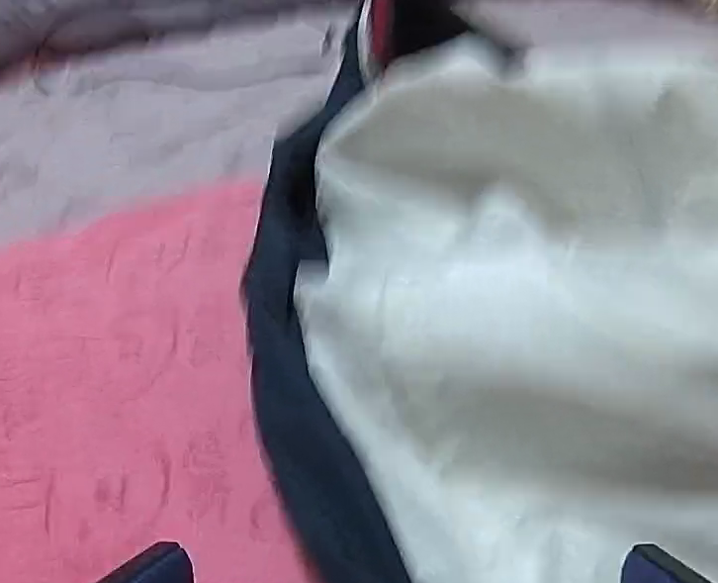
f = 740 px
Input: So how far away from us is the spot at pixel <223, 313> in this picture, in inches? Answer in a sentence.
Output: The spot at pixel <223, 313> is at a depth of 16.0 in.
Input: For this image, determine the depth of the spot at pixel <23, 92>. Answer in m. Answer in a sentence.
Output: Looking through the camera, the spot at pixel <23, 92> is about 0.894 m away.
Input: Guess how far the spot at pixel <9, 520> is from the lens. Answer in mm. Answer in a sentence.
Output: The spot at pixel <9, 520> lies at roughly 303 mm from the camera.
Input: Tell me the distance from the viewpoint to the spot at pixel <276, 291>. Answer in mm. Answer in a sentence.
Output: Looking through the camera, the spot at pixel <276, 291> is about 343 mm away.
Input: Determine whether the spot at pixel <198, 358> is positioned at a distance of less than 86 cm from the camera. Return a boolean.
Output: True
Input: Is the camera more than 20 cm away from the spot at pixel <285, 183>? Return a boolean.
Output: True
